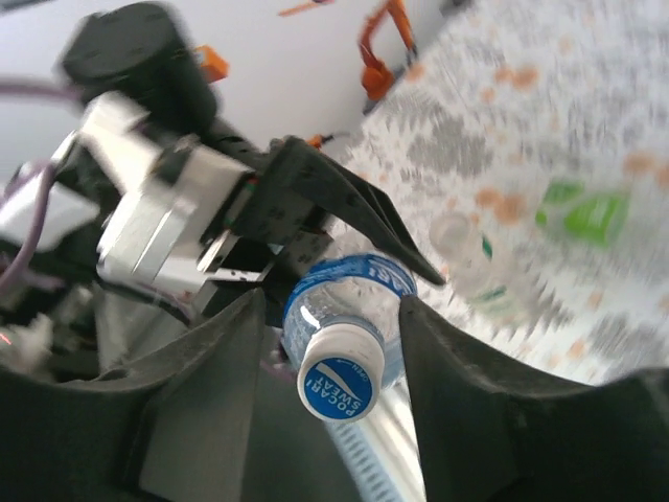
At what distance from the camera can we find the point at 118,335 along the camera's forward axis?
101.2 cm

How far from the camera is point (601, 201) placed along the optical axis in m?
0.422

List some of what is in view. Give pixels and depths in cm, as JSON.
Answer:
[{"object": "cap", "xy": [342, 385], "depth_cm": 14.1}]

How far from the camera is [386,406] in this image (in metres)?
0.532

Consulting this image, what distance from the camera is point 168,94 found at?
22.6 cm

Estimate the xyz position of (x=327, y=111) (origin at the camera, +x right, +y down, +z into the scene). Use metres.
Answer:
(-0.018, -0.276, 0.821)

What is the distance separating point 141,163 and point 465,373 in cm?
14.7

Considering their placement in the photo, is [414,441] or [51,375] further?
[51,375]

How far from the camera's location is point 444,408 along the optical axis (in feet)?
0.290

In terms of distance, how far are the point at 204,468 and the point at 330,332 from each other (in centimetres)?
7.5

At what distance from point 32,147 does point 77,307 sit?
0.711 metres

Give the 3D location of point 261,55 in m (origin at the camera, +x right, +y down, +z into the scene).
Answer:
(-0.128, -0.330, 0.698)

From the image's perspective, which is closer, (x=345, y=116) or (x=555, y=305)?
(x=555, y=305)

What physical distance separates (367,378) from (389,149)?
630 mm

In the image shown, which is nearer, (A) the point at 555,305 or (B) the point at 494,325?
(A) the point at 555,305

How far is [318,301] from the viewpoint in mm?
180

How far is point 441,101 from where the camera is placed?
0.696 metres

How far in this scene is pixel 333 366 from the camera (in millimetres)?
140
